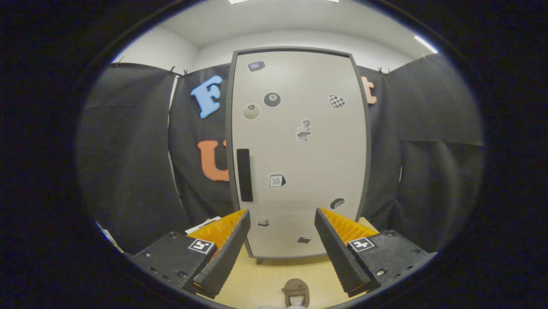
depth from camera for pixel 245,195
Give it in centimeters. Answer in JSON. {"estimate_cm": 34.9}
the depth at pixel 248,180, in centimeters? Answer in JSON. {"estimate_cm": 34.1}
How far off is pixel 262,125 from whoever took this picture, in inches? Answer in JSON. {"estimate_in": 12.9}
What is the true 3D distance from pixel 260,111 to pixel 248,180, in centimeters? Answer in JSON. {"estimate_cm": 19.7}
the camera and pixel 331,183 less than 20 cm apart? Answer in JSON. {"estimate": false}
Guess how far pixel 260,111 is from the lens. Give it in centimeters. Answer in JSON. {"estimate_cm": 32.3}
